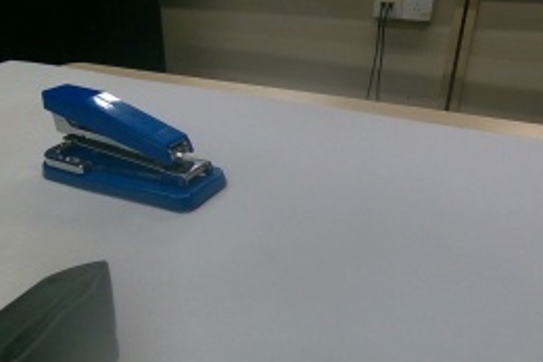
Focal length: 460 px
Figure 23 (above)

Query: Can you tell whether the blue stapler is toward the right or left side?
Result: left
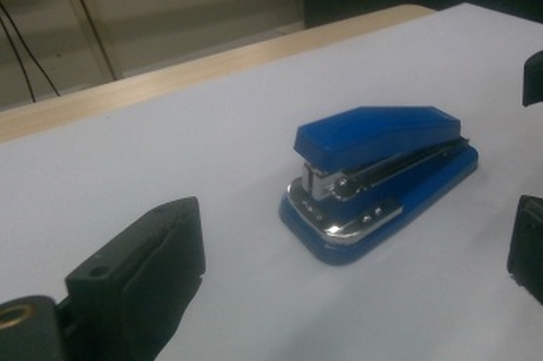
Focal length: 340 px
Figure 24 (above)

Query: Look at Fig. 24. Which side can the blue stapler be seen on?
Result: right
